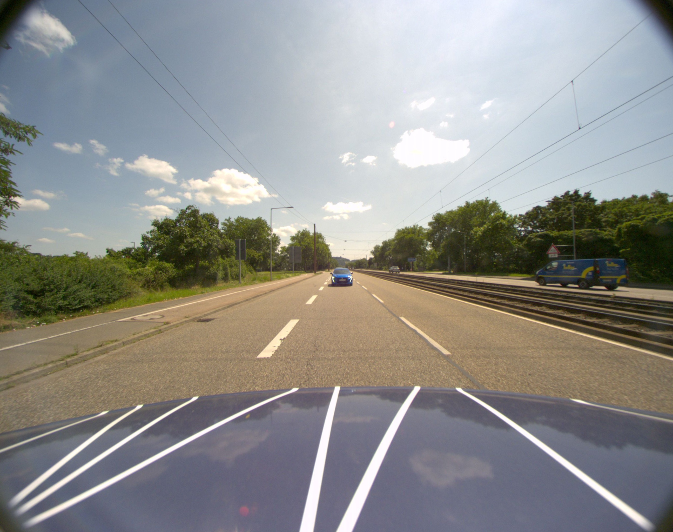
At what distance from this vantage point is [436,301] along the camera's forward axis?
10563mm

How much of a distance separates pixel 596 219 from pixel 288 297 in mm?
42412

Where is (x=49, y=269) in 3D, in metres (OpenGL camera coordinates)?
(-9.03, -0.04, -7.41)

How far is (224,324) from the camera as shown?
7402mm

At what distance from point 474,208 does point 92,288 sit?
59.1 metres

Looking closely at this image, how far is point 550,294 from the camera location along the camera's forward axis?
12.8 m

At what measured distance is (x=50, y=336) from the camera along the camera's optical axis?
5597 millimetres

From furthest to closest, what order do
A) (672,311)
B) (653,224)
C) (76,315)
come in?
(653,224) → (672,311) → (76,315)

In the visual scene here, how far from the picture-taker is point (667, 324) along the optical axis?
6.16 m

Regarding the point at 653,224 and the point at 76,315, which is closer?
the point at 76,315

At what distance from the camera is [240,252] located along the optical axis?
20.7m

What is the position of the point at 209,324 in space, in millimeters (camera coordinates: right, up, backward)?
(-4068, -1782, -7514)

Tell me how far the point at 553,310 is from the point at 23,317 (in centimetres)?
1678

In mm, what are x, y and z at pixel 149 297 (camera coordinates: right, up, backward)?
(-7836, -1198, -9833)

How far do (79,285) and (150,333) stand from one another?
4105 mm

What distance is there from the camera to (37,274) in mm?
7007

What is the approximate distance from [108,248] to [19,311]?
47081 mm

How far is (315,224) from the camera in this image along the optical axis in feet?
184

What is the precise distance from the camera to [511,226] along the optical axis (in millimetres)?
39828

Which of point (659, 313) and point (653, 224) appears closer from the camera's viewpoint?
point (659, 313)

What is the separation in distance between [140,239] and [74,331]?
32.2ft

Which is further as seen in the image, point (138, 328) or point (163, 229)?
point (163, 229)

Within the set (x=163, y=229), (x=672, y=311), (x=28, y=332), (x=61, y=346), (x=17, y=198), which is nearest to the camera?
(x=61, y=346)
